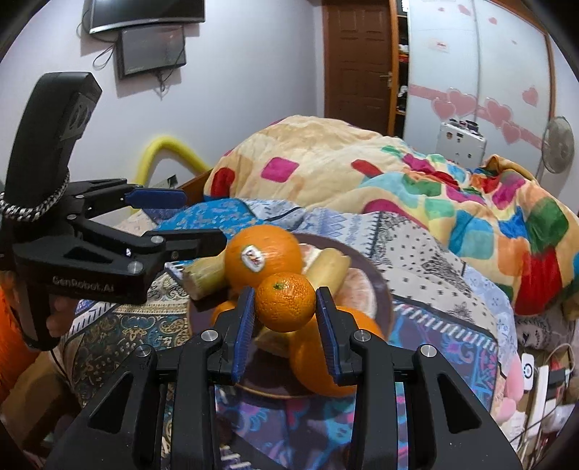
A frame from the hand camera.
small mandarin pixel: <285, 301>
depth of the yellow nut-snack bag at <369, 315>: yellow nut-snack bag not visible
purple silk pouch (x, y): purple silk pouch not visible
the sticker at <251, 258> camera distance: 15.7 cm
